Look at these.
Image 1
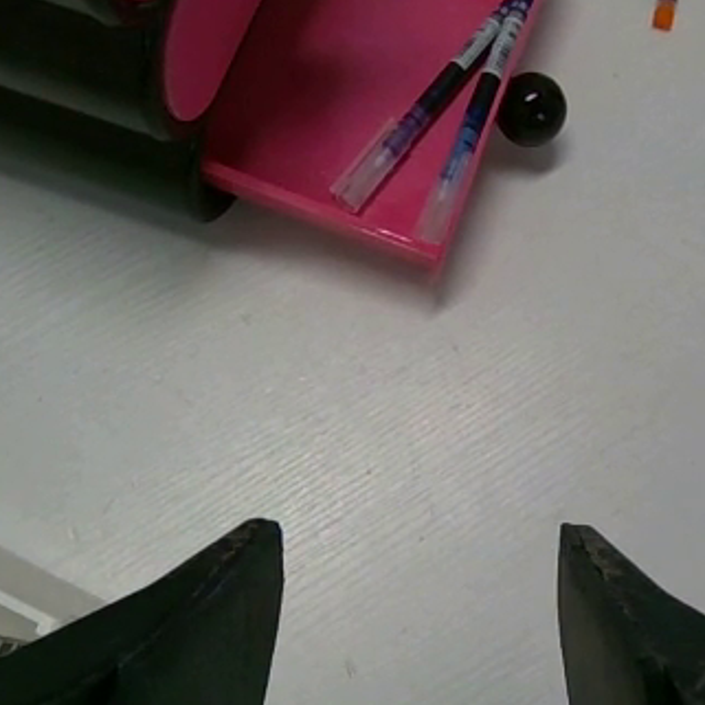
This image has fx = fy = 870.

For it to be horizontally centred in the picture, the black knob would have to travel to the left.
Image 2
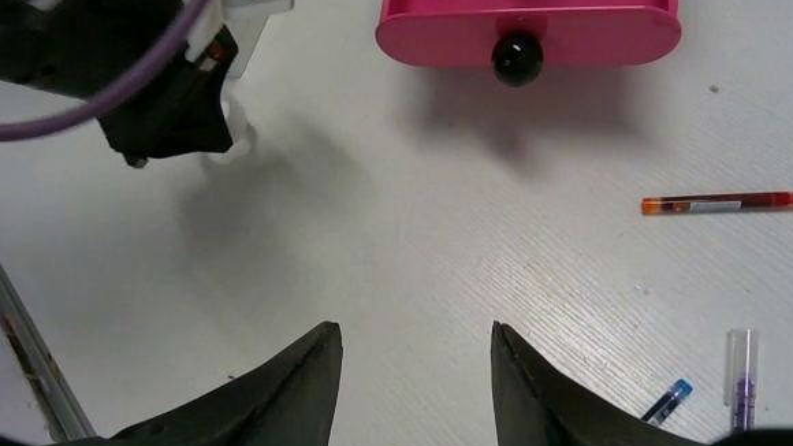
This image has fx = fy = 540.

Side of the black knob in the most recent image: right.
